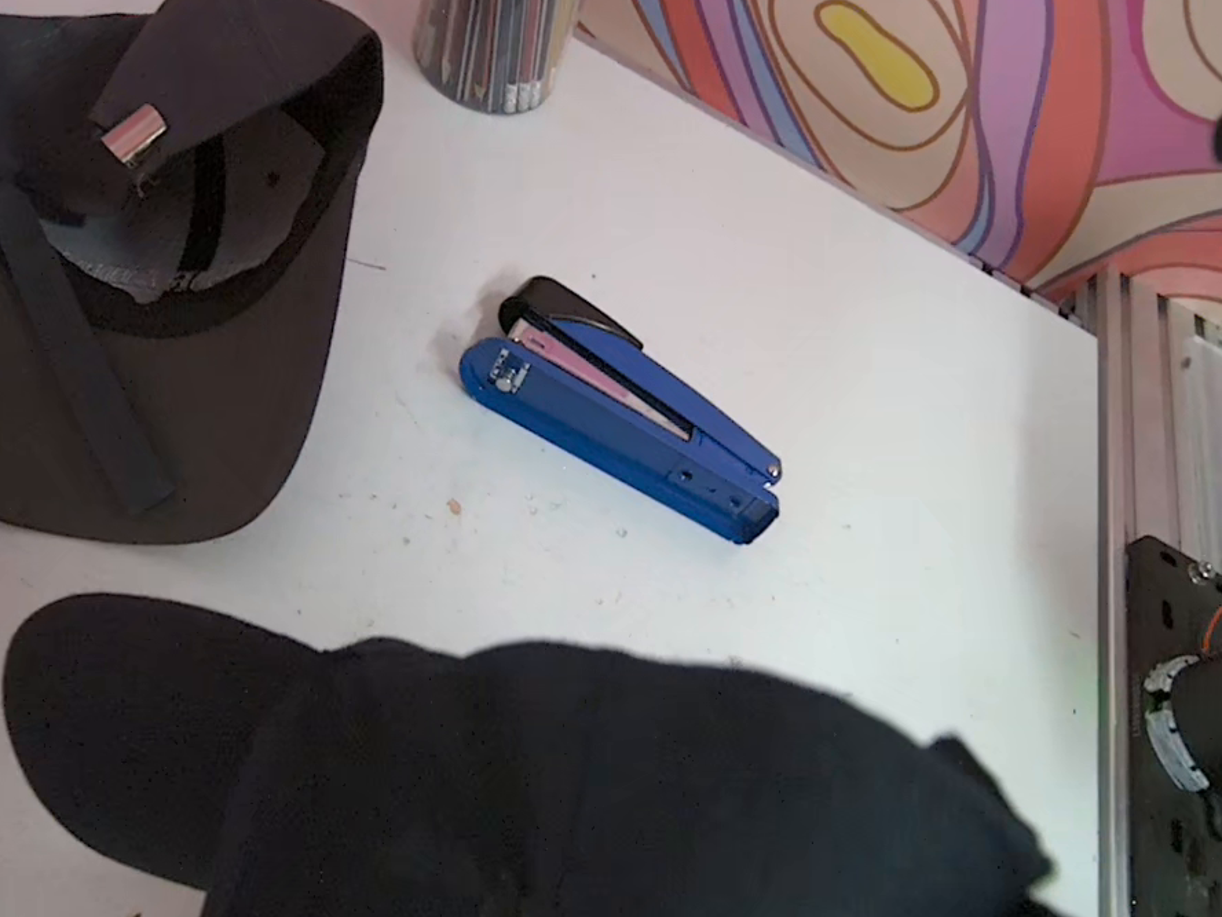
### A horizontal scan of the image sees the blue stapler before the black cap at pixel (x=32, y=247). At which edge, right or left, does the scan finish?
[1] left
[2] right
[1] left

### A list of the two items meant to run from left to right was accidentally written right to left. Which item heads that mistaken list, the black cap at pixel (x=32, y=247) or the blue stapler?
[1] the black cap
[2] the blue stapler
[2] the blue stapler

